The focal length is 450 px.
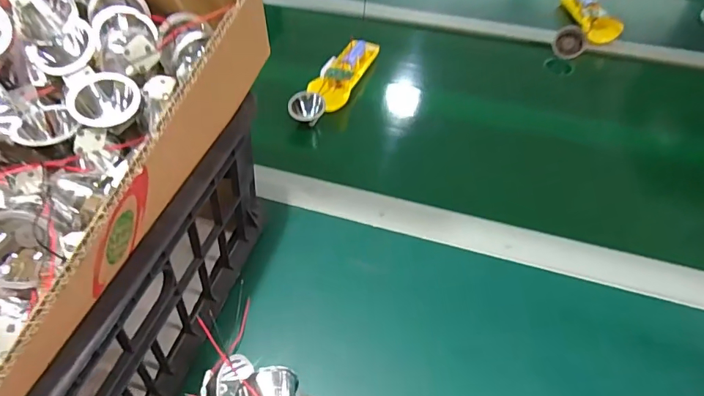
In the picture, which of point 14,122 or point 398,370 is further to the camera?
point 398,370

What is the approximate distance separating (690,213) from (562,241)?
2.232ft

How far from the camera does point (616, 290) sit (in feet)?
1.356

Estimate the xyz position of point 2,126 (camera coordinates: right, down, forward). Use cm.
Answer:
(-22.8, -4.7, 27.5)

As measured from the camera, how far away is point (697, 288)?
0.425 metres

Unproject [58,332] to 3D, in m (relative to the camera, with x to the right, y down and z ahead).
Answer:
(-0.131, 0.060, 0.190)

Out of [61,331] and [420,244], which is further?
[420,244]

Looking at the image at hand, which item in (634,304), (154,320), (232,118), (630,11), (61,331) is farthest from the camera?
(630,11)

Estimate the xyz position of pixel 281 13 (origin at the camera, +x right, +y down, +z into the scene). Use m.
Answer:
(-0.147, -0.379, 0.921)

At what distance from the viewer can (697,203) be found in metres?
0.936

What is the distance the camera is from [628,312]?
40.0 centimetres

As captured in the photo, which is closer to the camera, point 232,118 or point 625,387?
point 232,118

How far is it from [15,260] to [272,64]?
2.642 feet

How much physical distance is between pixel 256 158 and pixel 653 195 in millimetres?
855

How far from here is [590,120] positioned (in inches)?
43.44

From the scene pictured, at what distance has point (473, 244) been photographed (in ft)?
1.428

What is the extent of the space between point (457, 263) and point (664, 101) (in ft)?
2.560

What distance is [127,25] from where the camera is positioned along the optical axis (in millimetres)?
306

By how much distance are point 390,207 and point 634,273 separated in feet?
0.724

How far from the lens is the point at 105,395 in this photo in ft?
0.790

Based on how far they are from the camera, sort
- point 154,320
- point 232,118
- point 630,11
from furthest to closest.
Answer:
point 630,11, point 232,118, point 154,320

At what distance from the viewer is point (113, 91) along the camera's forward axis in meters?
0.288

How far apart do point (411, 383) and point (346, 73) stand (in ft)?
1.272
